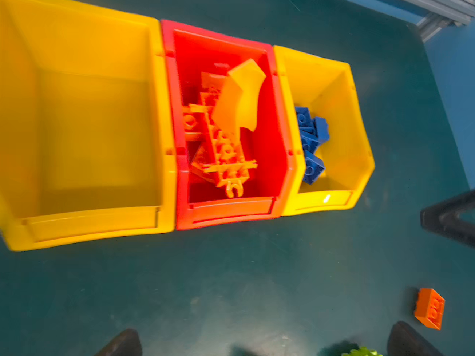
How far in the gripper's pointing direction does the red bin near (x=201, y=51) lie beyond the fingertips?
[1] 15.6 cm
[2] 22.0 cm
2
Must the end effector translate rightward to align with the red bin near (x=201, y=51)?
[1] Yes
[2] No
2
